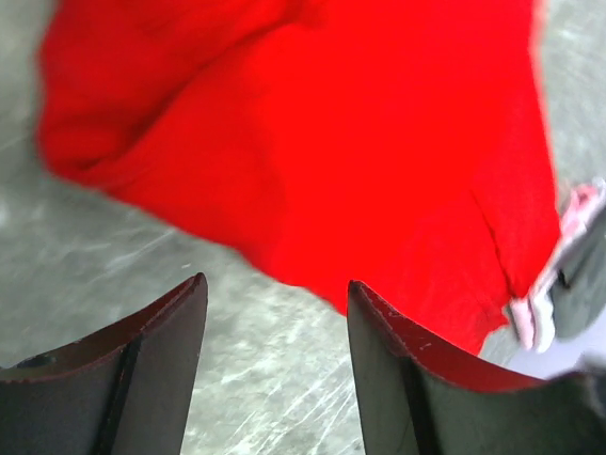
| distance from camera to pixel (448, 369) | 73 mm |
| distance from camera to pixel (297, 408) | 327 mm |
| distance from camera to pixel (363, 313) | 117 mm |
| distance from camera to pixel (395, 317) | 107 mm |
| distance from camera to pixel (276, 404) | 304 mm |
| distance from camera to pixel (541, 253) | 563 mm |
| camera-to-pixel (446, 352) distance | 83 mm |
